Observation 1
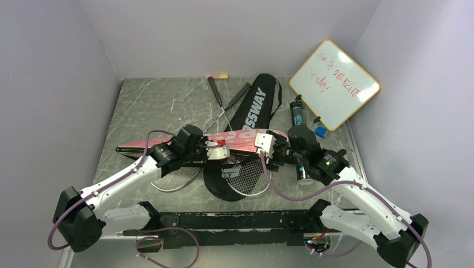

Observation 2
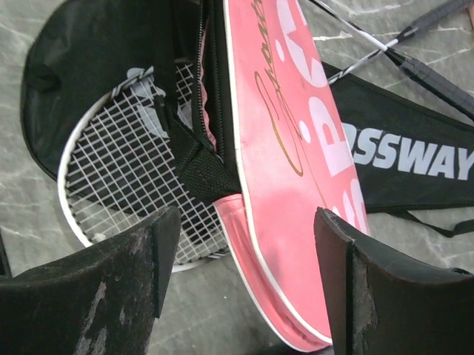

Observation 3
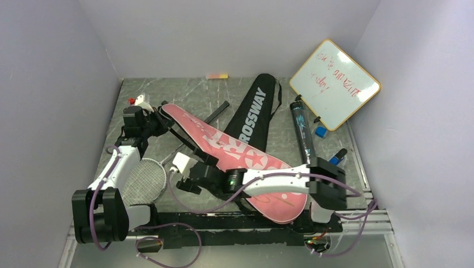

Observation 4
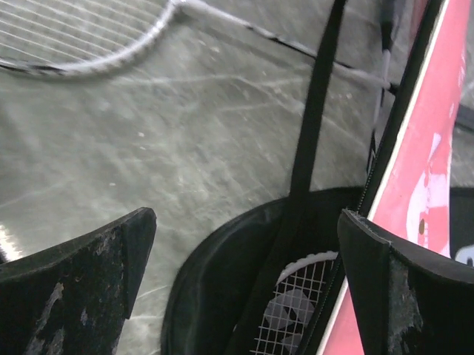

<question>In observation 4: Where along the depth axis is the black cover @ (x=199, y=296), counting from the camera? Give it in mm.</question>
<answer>Roughly 236 mm.</answer>
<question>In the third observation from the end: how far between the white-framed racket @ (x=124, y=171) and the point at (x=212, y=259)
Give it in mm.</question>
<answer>Roughly 123 mm.</answer>
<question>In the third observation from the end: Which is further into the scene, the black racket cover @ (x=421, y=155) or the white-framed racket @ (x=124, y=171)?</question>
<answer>The black racket cover.</answer>
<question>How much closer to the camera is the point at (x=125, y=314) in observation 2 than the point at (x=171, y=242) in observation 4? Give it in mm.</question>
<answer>164 mm.</answer>
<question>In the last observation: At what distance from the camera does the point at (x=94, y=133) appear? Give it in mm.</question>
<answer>Roughly 250 mm.</answer>
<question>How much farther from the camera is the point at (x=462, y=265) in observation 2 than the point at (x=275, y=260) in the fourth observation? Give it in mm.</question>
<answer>200 mm.</answer>
